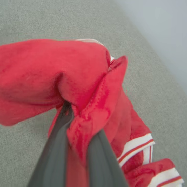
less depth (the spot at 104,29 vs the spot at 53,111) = spot at 53,111
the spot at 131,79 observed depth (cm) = 28
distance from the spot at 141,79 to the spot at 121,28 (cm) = 16
